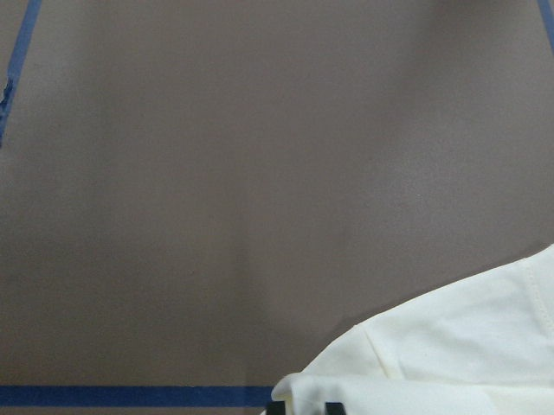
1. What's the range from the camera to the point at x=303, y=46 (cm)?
29.6 centimetres
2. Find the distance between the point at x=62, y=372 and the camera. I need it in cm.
21.2 centimetres
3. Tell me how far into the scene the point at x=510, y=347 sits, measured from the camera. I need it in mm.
223 millimetres
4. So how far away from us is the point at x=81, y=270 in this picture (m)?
0.232 metres
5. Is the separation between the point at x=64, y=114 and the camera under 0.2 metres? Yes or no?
no
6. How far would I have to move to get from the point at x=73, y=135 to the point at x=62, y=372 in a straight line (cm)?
14.6 centimetres
